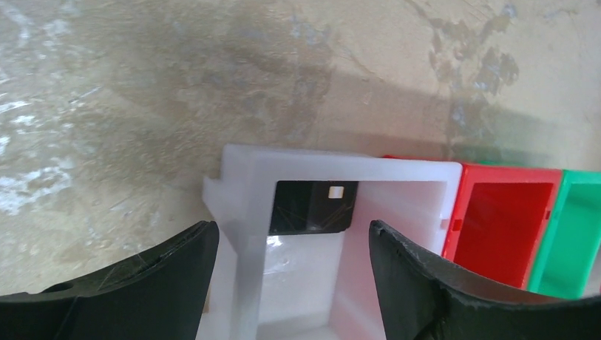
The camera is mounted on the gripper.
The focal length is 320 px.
straight-line distance the spot at (x=12, y=225) to the spot at (x=50, y=254) (centimetres) = 2.1
depth to the spot at (x=137, y=119) (centimetres) = 16.4
the spot at (x=12, y=225)/the spot at (x=474, y=30) farther from lens = spot at (x=474, y=30)
d(the spot at (x=137, y=119), the spot at (x=266, y=229)) (centimetres) = 9.4
camera range to the spot at (x=266, y=229) (centimetres) = 12.5
the spot at (x=300, y=307) camera depth (centimetres) = 24.5
sensor-to-spot at (x=50, y=254) distance (centimetres) = 16.1
